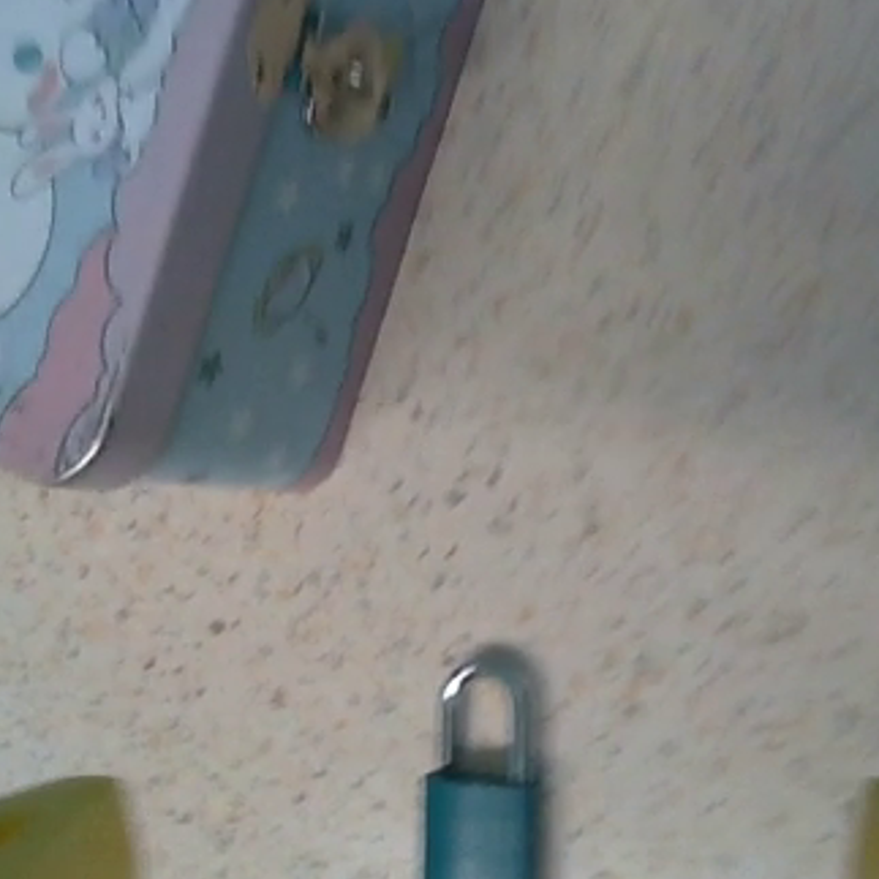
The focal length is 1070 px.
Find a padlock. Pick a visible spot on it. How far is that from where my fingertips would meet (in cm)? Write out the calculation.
Where the fingertips would meet: pixel (493, 831), depth: about 9.3 cm
Padlock: pixel (483, 817), depth: about 20.9 cm
Ahead = object depth - fingertip depth = 20.9 - 9.3 = 11.6 cm
Right of the fingertips: about 0.0 cm
Down from the fingertips: about 4.1 cm
Distance = sqrt(ahead^2 + right^2 + down^2) = sqrt(11.6^2 + 0.0^2 + 4.1^2) = 12.3 cm
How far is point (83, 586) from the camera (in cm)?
27.7
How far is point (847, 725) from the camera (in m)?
0.19
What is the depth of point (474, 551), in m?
0.23
